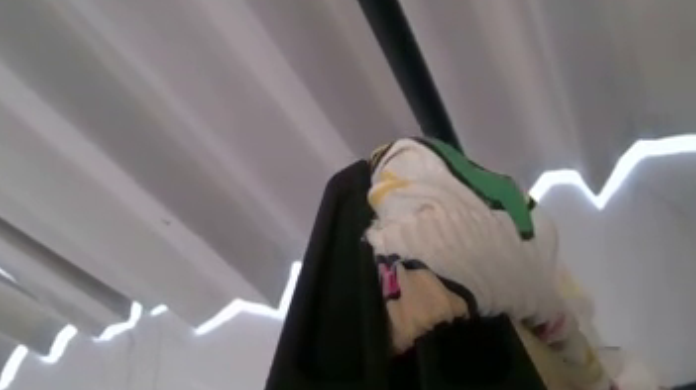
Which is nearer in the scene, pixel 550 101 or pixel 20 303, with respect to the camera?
pixel 550 101

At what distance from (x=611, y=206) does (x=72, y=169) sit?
3.587ft

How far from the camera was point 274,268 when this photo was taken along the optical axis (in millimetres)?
1544

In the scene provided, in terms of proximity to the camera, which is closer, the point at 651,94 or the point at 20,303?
the point at 651,94

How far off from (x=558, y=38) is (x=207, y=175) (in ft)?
2.480

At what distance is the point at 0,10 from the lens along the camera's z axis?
3.306 ft

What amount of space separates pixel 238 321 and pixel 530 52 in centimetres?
87.1

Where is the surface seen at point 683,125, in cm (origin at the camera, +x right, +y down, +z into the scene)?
(65.9, -13.7, 129.4)

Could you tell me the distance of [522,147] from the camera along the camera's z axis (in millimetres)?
1376

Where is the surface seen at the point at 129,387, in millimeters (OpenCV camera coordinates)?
(-528, 465, 1525)

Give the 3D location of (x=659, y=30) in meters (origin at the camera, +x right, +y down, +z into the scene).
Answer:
(0.525, -0.279, 1.109)

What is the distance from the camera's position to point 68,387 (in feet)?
5.257

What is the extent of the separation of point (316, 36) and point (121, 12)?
1.123 ft

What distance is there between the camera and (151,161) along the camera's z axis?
1339 millimetres

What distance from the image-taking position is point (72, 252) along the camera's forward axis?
149.5 centimetres

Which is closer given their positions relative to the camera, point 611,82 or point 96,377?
point 611,82

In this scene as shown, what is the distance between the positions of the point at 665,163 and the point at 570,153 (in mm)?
179

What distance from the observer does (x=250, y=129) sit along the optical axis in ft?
4.300

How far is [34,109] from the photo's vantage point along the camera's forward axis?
3.820ft

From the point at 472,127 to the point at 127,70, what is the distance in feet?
2.217

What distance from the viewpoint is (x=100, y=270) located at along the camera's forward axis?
1.522 m
